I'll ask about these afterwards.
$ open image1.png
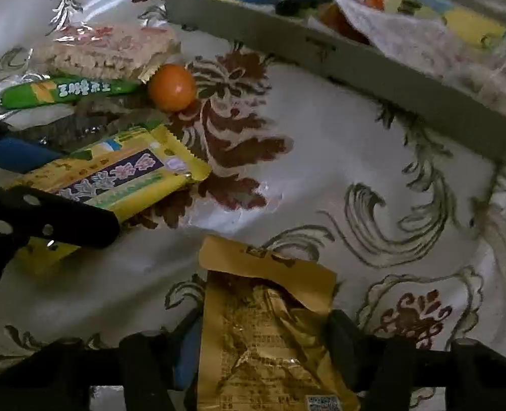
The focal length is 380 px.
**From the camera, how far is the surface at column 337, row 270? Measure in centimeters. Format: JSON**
{"answer_cm": 18.0}

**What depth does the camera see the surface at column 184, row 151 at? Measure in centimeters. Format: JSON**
{"answer_cm": 20.4}

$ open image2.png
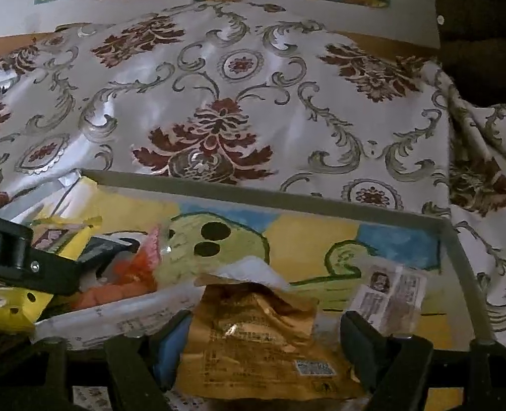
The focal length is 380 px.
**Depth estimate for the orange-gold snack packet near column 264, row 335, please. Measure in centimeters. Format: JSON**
{"answer_cm": 13.1}

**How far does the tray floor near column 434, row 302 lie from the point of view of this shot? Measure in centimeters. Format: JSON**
{"answer_cm": 22.3}

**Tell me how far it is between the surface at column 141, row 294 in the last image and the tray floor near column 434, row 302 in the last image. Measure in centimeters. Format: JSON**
{"answer_cm": 18.5}

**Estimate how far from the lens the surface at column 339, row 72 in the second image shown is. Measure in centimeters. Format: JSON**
{"answer_cm": 52.3}

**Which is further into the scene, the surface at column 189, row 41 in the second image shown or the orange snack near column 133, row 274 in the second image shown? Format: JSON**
{"answer": "surface at column 189, row 41 in the second image shown"}

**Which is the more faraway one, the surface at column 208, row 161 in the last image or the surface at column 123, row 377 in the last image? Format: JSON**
{"answer": "surface at column 208, row 161 in the last image"}

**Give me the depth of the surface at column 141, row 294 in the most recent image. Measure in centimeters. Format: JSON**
{"answer_cm": 19.7}

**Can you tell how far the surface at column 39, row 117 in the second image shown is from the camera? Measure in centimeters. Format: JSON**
{"answer_cm": 45.6}

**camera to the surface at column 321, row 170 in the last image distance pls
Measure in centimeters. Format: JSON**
{"answer_cm": 41.9}

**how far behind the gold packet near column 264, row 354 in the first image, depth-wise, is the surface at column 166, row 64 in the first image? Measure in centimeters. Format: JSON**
{"answer_cm": 11.2}

